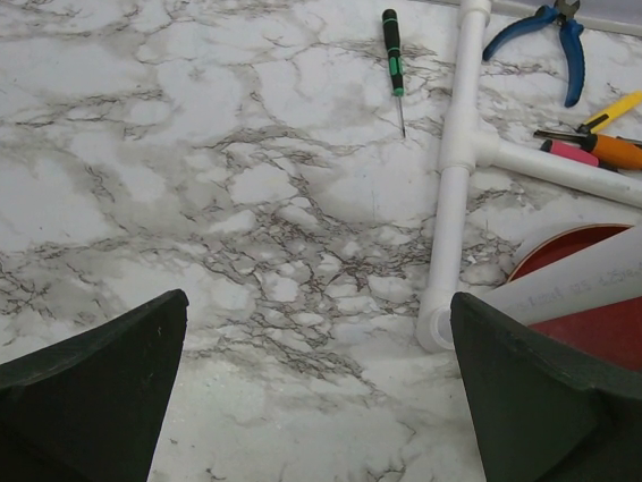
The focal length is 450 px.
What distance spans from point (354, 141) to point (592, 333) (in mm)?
282

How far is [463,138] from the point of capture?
0.407m

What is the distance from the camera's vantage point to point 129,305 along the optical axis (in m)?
0.356

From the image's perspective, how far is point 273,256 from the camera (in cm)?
38.3

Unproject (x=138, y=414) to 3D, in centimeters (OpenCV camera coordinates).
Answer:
(-4.7, 4.5, 11.5)

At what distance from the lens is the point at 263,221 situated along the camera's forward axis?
39.3 cm

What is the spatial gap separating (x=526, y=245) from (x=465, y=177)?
9.0 centimetres

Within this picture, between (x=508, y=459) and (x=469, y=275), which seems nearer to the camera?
(x=508, y=459)

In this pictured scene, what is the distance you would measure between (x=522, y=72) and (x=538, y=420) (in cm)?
49.5

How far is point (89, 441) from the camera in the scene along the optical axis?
92mm

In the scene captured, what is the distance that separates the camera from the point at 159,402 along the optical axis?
0.127 metres

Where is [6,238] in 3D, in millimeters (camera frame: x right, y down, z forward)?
(-253, -2, 363)

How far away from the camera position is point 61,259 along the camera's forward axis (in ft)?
1.190

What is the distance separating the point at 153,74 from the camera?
16.96 inches

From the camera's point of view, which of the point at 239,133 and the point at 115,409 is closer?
the point at 115,409

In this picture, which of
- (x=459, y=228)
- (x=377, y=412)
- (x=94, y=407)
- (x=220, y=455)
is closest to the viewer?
(x=94, y=407)

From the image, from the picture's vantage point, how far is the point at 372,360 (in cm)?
36.2

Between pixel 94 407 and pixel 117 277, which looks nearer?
pixel 94 407

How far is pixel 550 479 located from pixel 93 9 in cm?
53.2

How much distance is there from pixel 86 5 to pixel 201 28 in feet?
0.372

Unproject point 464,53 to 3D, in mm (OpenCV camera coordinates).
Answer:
(149, -194, 455)

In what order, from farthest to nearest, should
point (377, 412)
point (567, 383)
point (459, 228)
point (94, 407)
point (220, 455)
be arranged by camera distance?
point (459, 228) > point (377, 412) > point (220, 455) > point (94, 407) > point (567, 383)

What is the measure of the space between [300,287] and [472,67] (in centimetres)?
28.5
